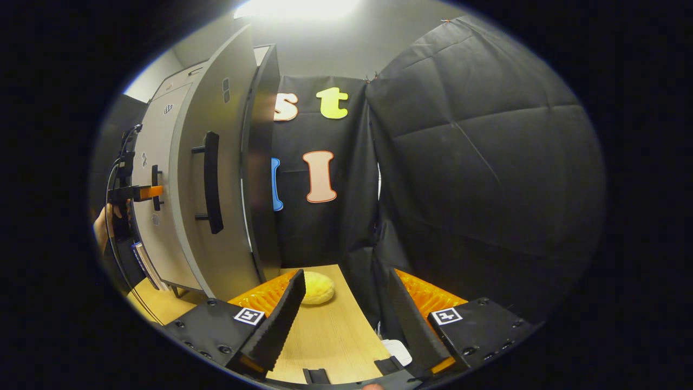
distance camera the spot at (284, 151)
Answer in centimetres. 83.6
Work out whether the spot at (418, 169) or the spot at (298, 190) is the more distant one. spot at (298, 190)
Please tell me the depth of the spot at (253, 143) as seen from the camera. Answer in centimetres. 38.7
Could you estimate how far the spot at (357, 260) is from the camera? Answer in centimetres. 95.0
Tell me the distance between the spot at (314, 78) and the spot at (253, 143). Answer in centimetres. 87.6
